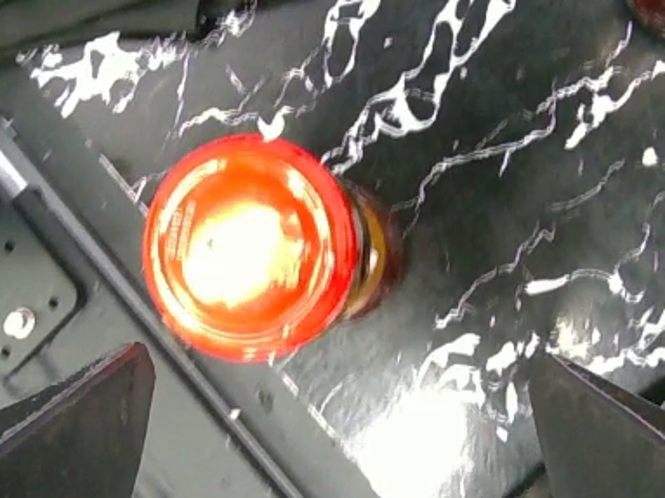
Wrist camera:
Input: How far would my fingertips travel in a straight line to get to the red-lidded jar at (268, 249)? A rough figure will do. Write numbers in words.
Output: Fifty-six millimetres.
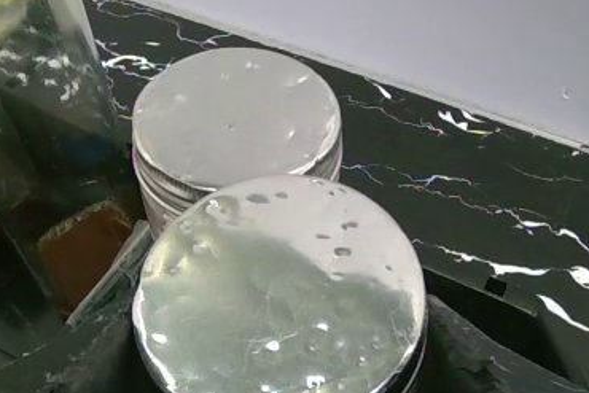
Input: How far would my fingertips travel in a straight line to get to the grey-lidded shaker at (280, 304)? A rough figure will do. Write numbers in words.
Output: Thirty-four millimetres.
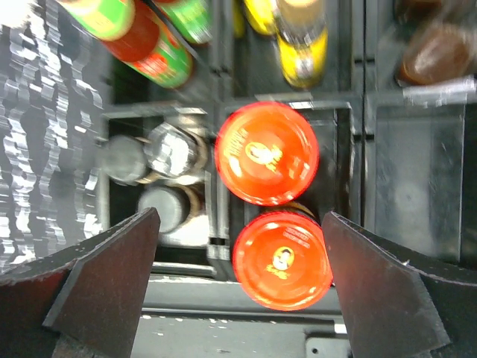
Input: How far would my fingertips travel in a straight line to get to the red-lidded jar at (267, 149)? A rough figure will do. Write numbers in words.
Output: Fifty-eight millimetres.
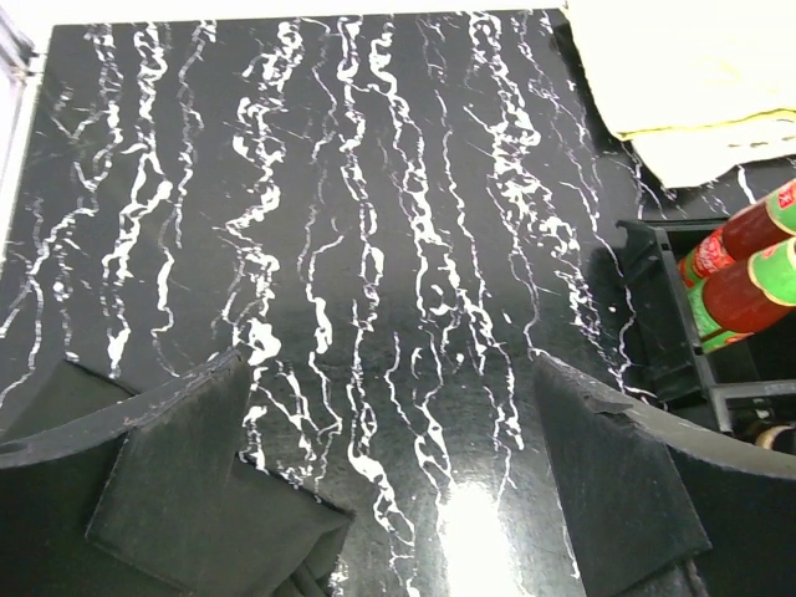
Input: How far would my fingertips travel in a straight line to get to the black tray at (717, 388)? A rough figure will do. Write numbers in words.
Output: Three hundred five millimetres.
